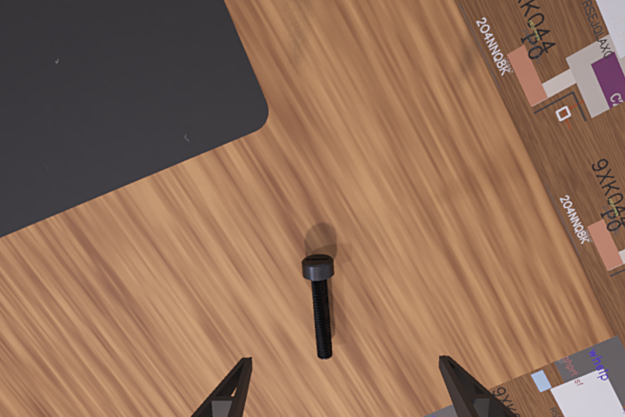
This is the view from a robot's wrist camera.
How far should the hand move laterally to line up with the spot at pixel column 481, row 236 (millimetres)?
Right 84 mm.
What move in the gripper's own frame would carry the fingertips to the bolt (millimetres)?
Left 11 mm, up 3 mm and forward 78 mm.
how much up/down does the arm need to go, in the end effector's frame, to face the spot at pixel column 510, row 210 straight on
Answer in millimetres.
Up 39 mm.
